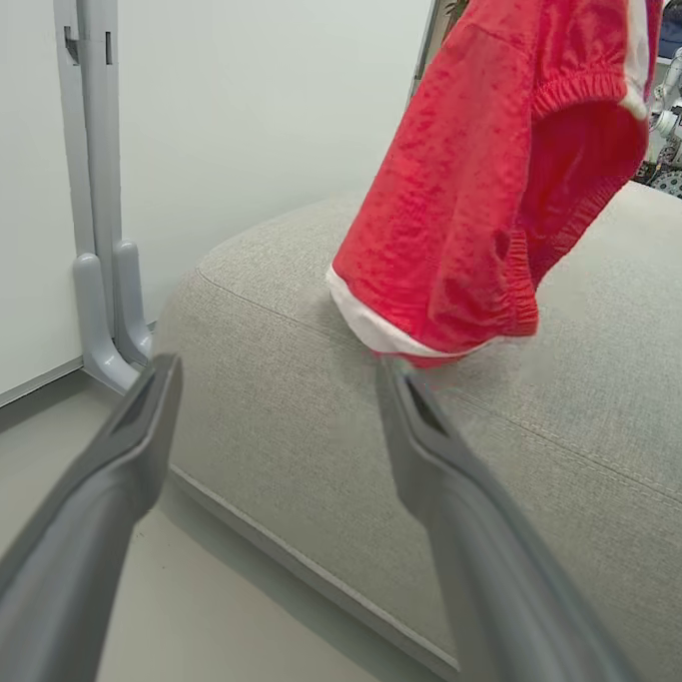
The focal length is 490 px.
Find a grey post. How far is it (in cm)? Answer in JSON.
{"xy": [97, 199], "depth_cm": 65.7}
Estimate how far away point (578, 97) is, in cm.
24.4
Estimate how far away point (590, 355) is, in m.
0.366
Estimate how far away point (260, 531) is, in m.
0.479
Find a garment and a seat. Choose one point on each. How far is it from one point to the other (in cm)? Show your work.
Garment: at (484, 191), depth ≈ 26.5 cm
Seat: at (625, 419), depth ≈ 32.5 cm
Offset in the image plane ≈ 18.4 cm
Depth offset = 32.5 - 26.5 = 6.0 cm
Total distance = √(offset in the image plane² + depth offset²) = √(18.4² + 6.0²) = 19.4 cm
